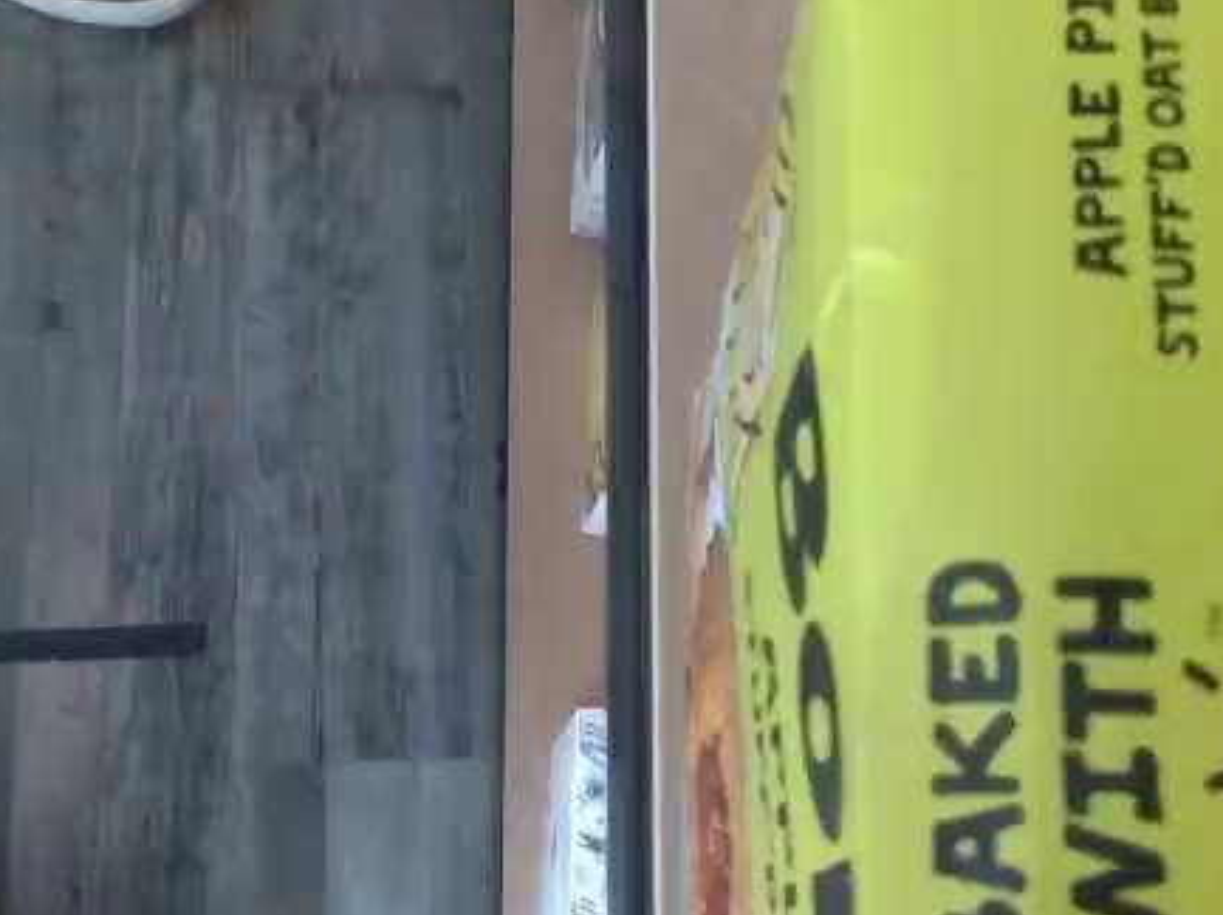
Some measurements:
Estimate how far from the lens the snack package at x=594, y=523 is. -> 94.5cm.
